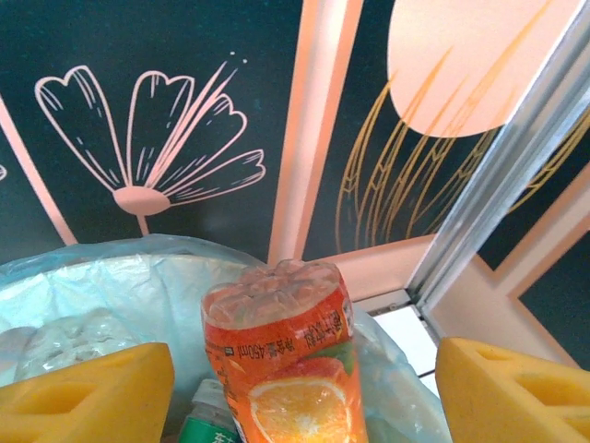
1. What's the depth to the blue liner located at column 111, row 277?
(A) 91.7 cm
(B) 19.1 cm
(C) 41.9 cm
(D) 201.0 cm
B
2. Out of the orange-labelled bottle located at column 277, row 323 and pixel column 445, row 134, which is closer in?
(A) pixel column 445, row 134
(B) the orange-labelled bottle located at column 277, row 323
B
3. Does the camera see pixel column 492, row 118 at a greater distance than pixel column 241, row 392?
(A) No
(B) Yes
B
